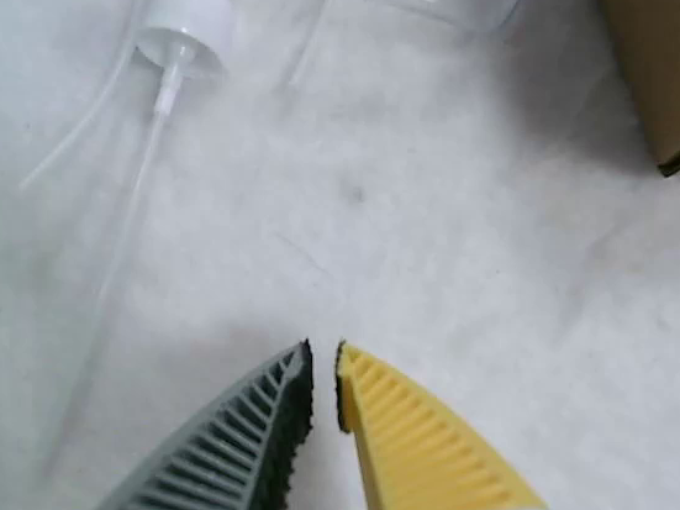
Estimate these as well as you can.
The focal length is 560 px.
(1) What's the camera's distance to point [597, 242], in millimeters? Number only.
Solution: 145
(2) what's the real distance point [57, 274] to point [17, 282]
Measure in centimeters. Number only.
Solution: 1.2
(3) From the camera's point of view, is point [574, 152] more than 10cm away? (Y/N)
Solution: Y
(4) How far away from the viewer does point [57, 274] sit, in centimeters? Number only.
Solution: 15.9
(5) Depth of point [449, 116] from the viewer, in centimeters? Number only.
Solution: 15.6
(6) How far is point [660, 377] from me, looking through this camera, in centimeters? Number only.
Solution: 13.7
